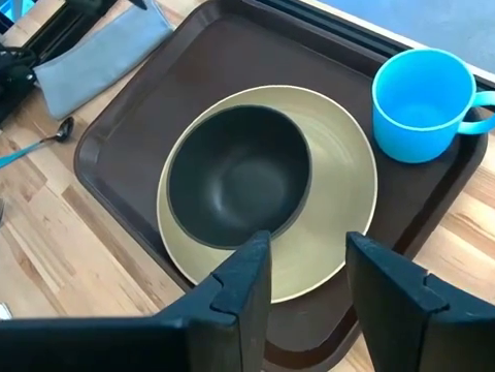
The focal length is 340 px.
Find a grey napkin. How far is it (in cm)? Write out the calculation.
Pixel: (76, 75)
Endpoints: (44, 95), (165, 18)
Size in the image = √((165 − 44)² + (95 − 18)²) = 143 px
True size ≈ 24.1 cm
Depth = focal length × true size ÷ size in the image = 340 × 24.1 ÷ 143 = 57.3 cm
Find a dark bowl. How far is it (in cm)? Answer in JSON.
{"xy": [239, 175], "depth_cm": 38.6}
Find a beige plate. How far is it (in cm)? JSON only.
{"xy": [340, 203], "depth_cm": 36.5}
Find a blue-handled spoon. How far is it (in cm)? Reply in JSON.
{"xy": [65, 128], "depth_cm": 51.8}
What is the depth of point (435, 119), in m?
0.360
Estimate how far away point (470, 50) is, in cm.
133.8
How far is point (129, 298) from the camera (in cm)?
40.4
